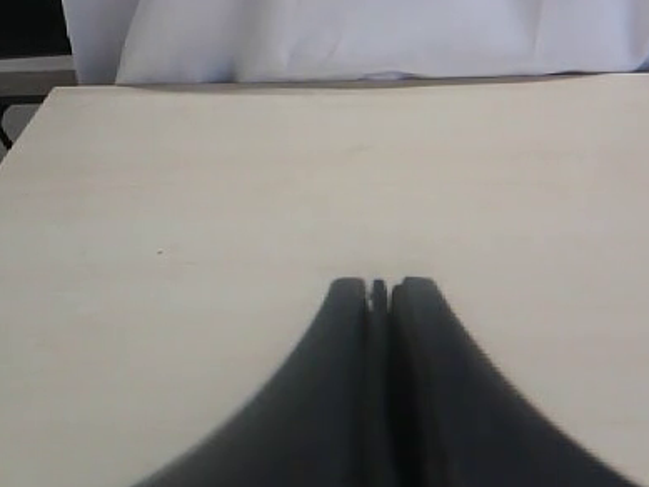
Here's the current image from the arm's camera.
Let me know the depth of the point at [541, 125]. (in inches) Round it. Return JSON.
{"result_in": 24}

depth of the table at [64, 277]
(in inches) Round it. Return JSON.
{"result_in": 19}

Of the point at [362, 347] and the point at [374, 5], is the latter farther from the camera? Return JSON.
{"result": true}

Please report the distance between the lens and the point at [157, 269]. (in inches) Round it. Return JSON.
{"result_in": 19}

